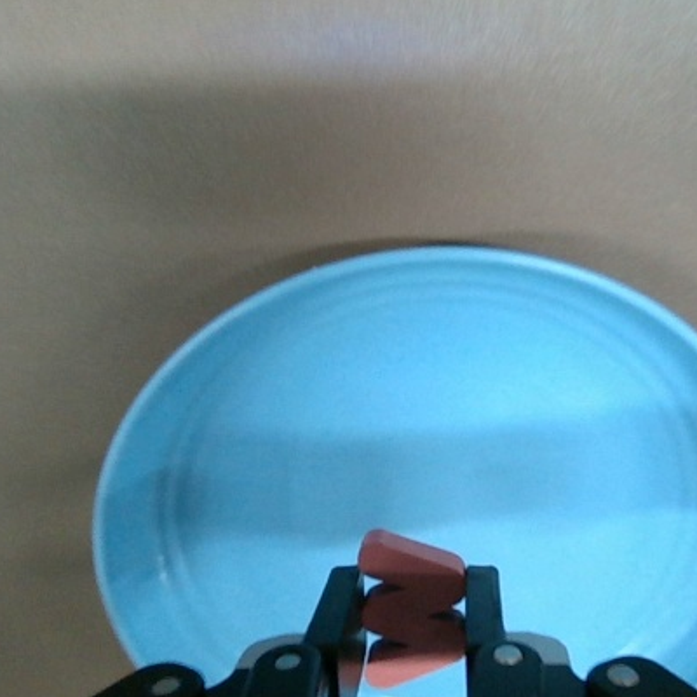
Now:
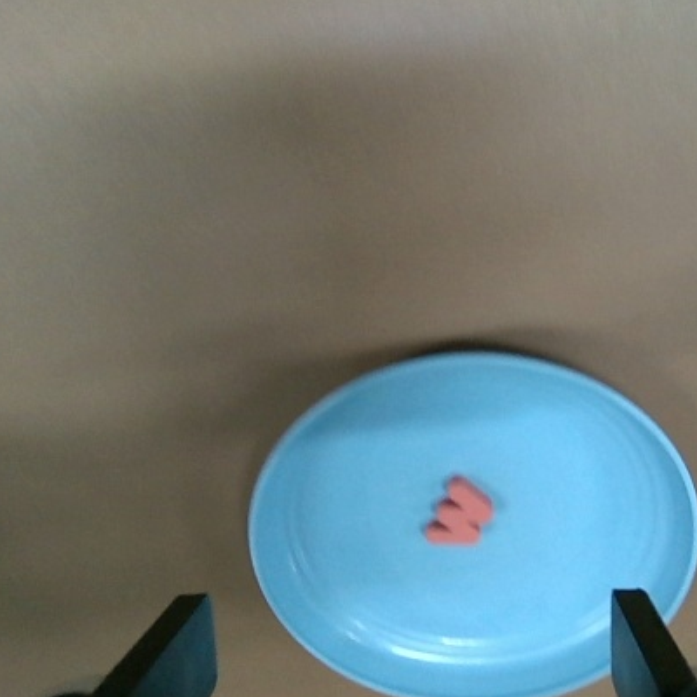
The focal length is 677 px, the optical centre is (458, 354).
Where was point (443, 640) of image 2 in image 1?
out of view
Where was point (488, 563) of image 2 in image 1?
hidden
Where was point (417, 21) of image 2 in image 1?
out of view
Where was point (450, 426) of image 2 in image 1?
[429, 375]
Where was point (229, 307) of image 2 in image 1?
[95, 144]
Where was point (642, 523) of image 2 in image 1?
[684, 543]
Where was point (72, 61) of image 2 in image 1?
out of view
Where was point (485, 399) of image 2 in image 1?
[487, 338]
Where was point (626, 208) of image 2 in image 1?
out of view
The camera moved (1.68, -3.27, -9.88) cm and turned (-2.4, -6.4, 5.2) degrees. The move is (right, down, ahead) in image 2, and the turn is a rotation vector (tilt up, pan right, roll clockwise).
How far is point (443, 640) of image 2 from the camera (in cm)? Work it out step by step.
Match in image 1: out of view, so can't triangulate
Estimated depth ~ 34.1 cm
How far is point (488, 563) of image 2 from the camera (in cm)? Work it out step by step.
Match in image 1: hidden, so can't triangulate
Estimated depth ~ 32.2 cm
